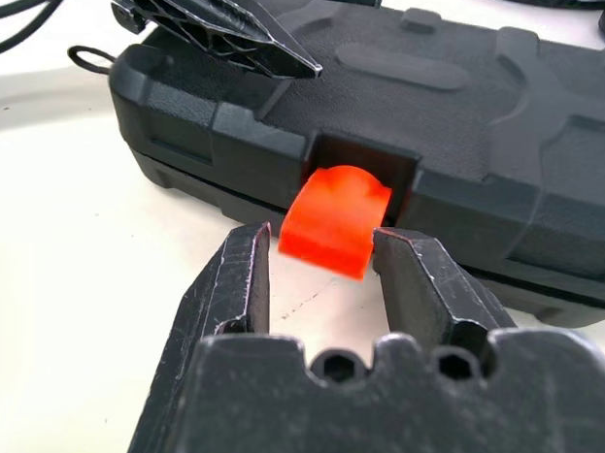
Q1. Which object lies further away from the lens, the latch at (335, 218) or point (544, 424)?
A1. the latch at (335, 218)

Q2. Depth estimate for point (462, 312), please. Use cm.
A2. 6.6 centimetres

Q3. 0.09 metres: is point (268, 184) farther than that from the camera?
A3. yes

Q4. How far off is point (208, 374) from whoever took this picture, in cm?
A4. 5.2 centimetres

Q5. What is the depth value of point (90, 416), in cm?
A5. 12.9 centimetres

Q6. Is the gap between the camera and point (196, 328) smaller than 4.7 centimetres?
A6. no

